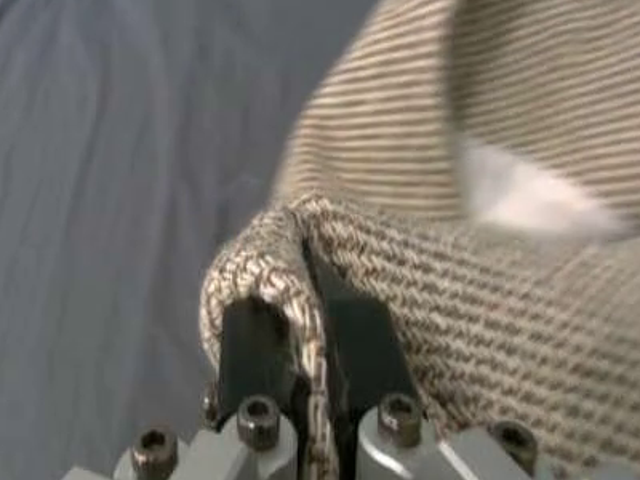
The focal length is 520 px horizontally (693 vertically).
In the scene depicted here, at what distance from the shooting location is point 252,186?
436 mm

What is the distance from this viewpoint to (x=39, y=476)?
0.415 metres

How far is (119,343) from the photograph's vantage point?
1.411 feet

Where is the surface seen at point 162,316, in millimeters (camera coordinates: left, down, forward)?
(133, 48, 423)

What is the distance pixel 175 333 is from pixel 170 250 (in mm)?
61

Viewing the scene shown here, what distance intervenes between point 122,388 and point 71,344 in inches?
2.99

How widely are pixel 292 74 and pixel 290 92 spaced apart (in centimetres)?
1.4

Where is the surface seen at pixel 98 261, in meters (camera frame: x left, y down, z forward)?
(0.211, 0.015, 0.471)

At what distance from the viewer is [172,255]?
441mm

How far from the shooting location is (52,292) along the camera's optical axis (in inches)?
18.93

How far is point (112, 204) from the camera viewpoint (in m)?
0.489

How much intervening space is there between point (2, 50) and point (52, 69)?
0.127 m

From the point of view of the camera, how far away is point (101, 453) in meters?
0.399

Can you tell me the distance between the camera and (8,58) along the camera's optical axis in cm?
65.5

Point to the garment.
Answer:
(570, 212)
